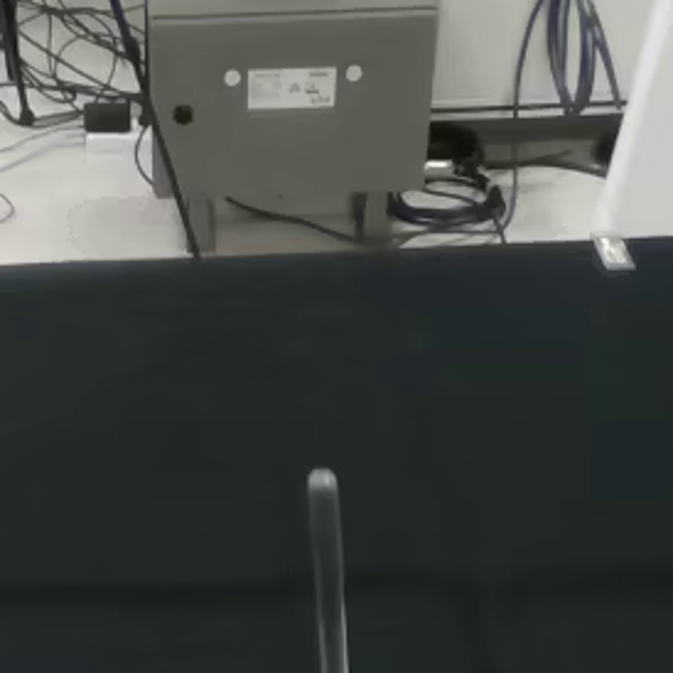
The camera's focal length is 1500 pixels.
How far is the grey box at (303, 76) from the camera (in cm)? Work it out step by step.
Physical size ≈ 43.5 cm
Edges: (151, 82), (434, 72)
Apparent size = √((434 − 151)² + (82 − 72)²) = 283 px
Distance = focal length × physical size / apparent size = 1500 × 43.5 / 283 = 230.6 cm
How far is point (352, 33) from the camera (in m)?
2.289
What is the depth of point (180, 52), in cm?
230.4
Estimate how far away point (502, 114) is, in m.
2.668
